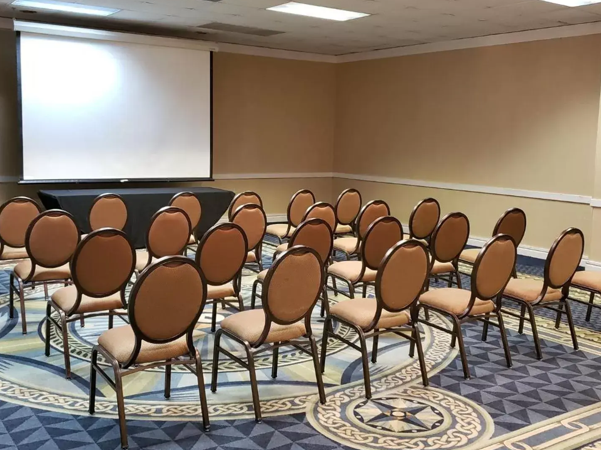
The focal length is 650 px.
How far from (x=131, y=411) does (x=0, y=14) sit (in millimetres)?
6680

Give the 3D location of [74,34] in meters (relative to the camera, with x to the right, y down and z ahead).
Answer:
(-3.01, -2.54, 8.62)

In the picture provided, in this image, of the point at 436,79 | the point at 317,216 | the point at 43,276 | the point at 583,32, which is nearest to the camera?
the point at 43,276

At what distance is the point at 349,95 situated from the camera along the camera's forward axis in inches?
457

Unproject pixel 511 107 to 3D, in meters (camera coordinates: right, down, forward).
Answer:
(2.89, -1.62, 8.85)

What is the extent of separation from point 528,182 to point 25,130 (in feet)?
22.1

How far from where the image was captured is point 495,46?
897cm

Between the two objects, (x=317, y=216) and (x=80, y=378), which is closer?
(x=80, y=378)

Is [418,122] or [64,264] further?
[418,122]

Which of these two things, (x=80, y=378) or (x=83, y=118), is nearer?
(x=80, y=378)

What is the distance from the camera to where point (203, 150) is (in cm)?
1019

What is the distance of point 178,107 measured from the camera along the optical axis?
387 inches

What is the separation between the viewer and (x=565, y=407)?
151 inches

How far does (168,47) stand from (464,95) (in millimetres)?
4410

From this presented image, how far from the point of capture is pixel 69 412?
361 cm

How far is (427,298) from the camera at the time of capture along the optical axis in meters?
4.53

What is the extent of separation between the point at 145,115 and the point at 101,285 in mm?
5886

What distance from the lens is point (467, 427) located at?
3.54 meters

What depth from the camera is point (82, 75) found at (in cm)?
891

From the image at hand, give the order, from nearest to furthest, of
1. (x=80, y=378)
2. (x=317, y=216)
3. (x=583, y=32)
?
(x=80, y=378) → (x=317, y=216) → (x=583, y=32)

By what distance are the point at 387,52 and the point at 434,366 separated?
286 inches

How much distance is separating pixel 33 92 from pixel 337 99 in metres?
5.42

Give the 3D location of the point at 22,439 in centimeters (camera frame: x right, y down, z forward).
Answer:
(-141, 109, 328)
